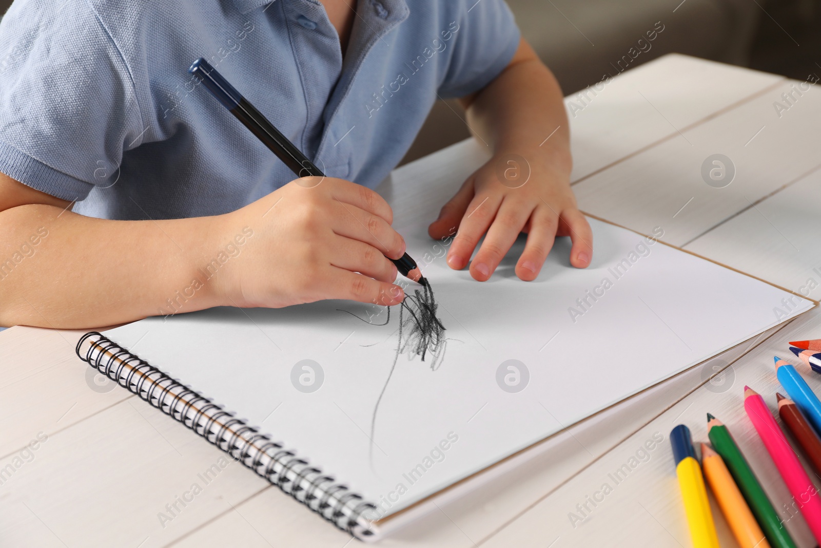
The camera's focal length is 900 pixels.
Measured point to point, the spiral notebook at column 437, row 384 and the metal spiral binding at column 232, row 435 are 3.5 inches apart.
Between pixel column 125, row 390 and the colored pencil at column 275, row 139, the distance is 5.5 inches.
Looking through the camera, the metal spiral binding is about 14.4 inches away.
The distance from the camera to pixel column 69, row 358 comes out to 16.6 inches.
Relative to the camera, pixel column 532, row 395 sits at a depth of 15.1 inches.
From the lens, the spiral notebook is about 15.4 inches away.
From where the picture was taken, the colored pencil at column 275, row 139 is about 17.5 inches away.
